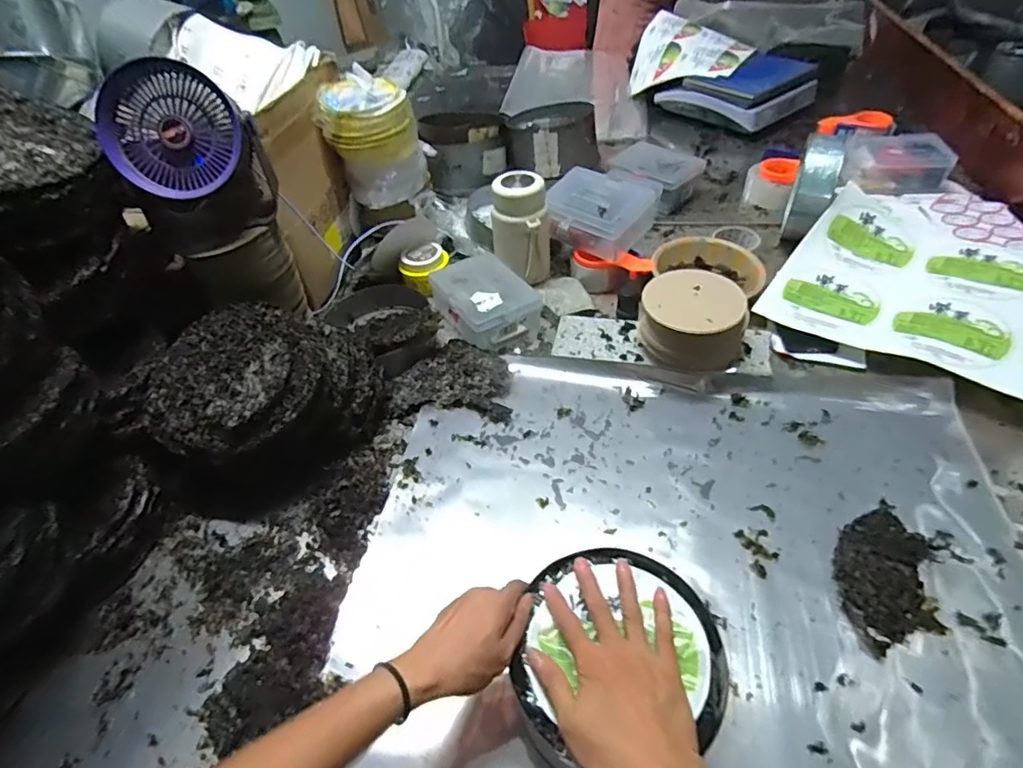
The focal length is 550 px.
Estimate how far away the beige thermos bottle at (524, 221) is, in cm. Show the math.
Edges: (526, 170), (526, 282)
Actual size ≈ 19.6 cm
Apparent size = 282 - 170 = 112 px
Depth = focal length * actual size / apparent size = 550 * 19.6 / 112 = 96.2 cm
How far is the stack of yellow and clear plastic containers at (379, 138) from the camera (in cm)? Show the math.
Edges: (345, 74), (409, 202)
Actual size ≈ 26.7 cm
Apparent size = sqrt((409 - 345)^2 + (202 - 74)^2) = 143 px
Depth = focal length * actual size / apparent size = 550 * 26.7 / 143 = 102.7 cm
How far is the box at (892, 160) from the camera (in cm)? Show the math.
Edges: (843, 166), (957, 162)
Actual size ≈ 24.2 cm
Apparent size = sqrt((957 - 843)^2 + (166 - 162)^2) = 114 px
Depth = focal length * actual size / apparent size = 550 * 24.2 / 114 = 116.8 cm
